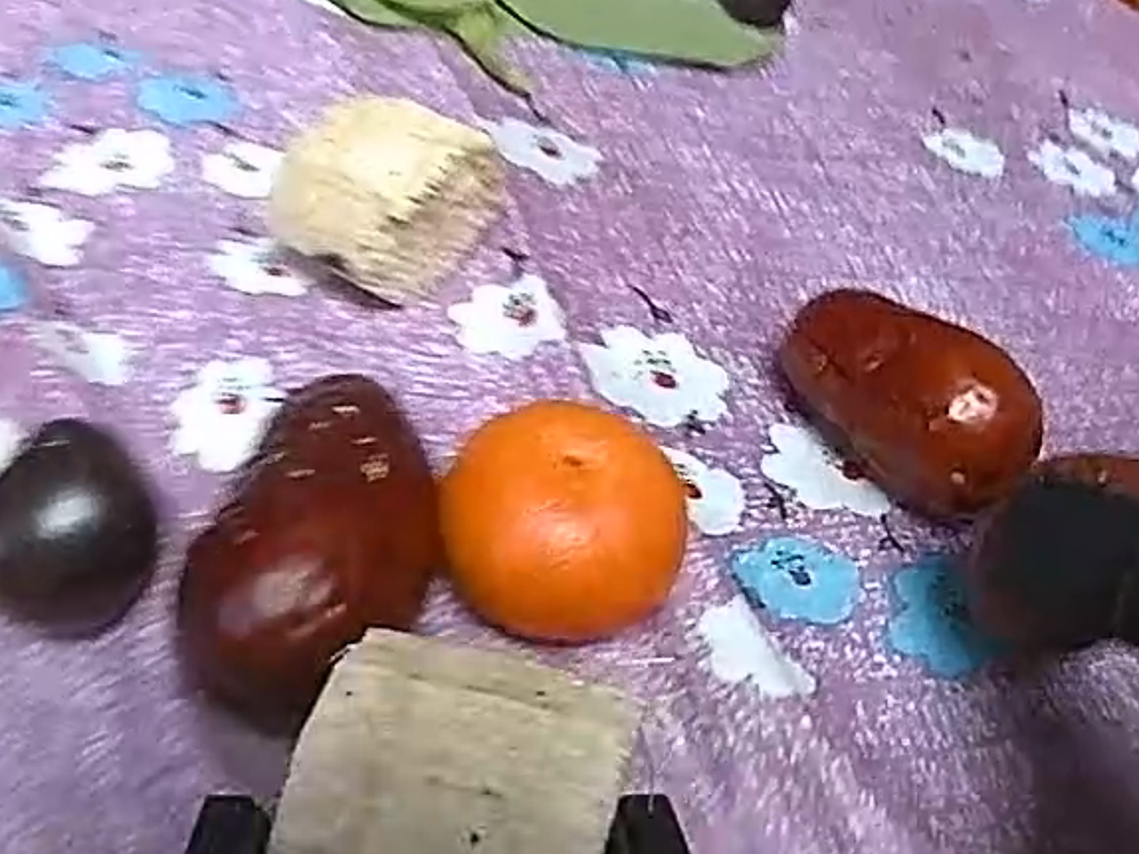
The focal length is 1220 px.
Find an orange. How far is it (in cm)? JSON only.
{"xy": [557, 496], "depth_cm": 15.4}
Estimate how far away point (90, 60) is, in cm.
25.1
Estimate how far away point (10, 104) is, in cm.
24.1
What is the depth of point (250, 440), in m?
0.19
